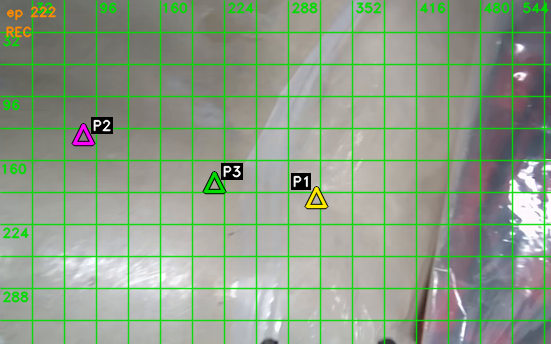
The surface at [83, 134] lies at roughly 0.142 m from the camera.
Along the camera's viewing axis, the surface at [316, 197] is 0.184 m out.
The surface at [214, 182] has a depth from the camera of 0.164 m.
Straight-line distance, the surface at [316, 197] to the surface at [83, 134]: 0.109 m.
